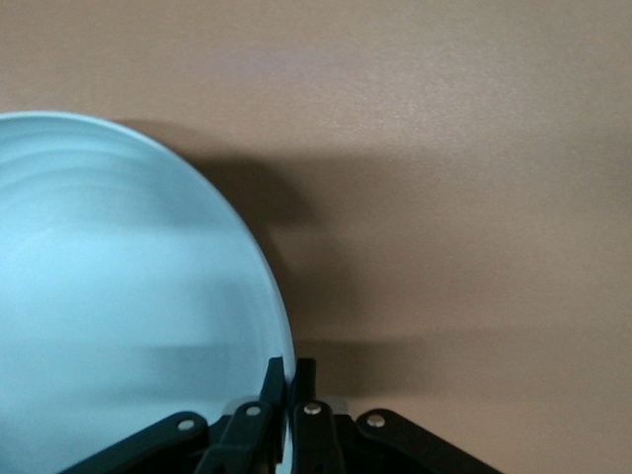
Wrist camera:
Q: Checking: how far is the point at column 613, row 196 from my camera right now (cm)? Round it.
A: 15
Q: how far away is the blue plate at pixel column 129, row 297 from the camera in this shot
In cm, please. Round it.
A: 18
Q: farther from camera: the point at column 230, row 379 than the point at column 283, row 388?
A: Yes
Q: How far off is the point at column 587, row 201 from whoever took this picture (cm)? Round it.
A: 15
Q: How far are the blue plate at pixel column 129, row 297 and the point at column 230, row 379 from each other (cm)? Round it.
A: 6
